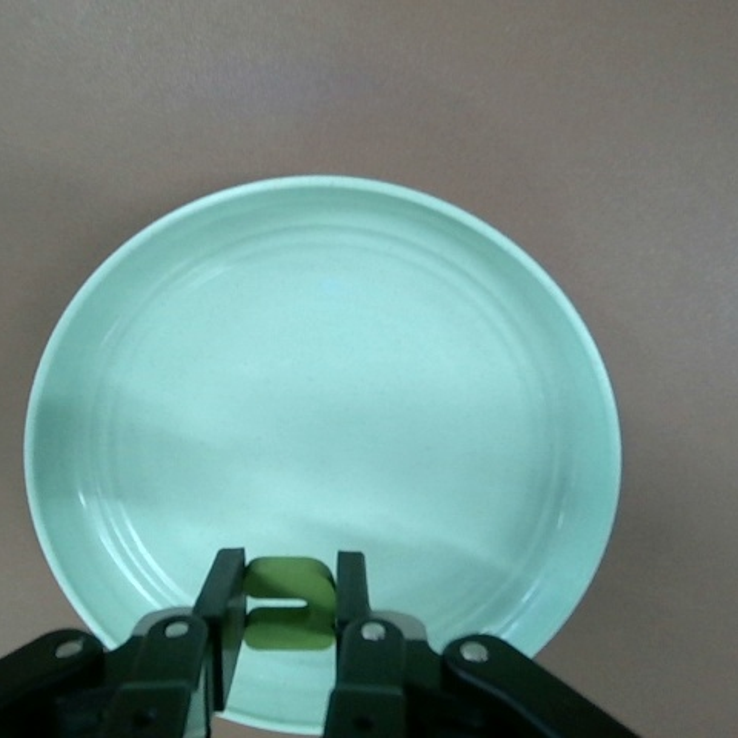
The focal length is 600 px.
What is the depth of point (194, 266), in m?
0.196
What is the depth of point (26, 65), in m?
0.196
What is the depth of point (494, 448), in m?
0.213
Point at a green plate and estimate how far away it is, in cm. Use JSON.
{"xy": [317, 368], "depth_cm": 21.0}
